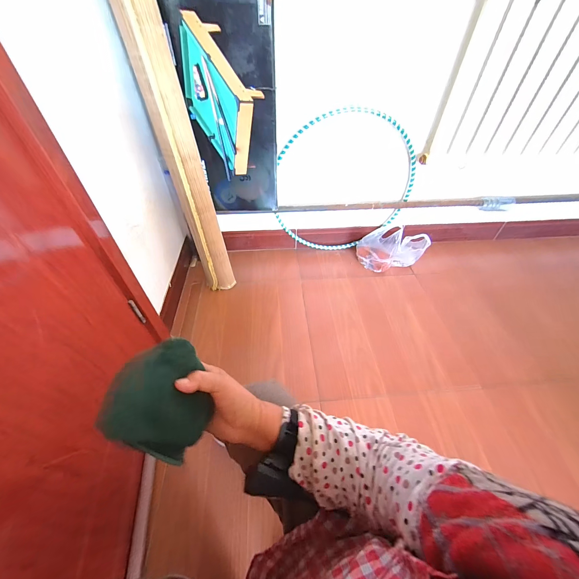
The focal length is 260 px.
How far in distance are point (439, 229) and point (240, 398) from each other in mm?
1576

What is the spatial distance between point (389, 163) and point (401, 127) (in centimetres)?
18.1

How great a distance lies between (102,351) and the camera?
649mm

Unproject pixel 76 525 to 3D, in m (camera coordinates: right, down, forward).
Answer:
(-0.402, 0.444, 0.492)

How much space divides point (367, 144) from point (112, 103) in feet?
3.23

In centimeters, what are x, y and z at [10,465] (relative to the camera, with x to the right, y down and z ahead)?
(-40.9, 25.8, 38.4)

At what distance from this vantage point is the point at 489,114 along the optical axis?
1107mm

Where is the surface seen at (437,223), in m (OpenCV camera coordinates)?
(0.869, -0.384, 1.531)

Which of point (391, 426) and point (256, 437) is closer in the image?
point (256, 437)

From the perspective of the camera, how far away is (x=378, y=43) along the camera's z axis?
3.390ft

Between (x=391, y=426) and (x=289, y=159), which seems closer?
(x=391, y=426)

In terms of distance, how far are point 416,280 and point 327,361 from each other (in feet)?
2.48

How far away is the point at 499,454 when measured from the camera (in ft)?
2.80

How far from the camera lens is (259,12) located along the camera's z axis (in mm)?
770

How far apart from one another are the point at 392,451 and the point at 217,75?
111.1 centimetres

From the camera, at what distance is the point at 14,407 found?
405mm

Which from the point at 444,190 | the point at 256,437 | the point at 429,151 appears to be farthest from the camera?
the point at 444,190

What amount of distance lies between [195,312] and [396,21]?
140.5 centimetres

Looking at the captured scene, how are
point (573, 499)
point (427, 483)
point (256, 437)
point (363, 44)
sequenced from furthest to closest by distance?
1. point (363, 44)
2. point (573, 499)
3. point (256, 437)
4. point (427, 483)

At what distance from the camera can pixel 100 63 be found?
2.105 feet

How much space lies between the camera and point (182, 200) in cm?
101.9

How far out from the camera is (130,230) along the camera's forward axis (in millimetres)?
832

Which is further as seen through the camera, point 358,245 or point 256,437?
point 358,245
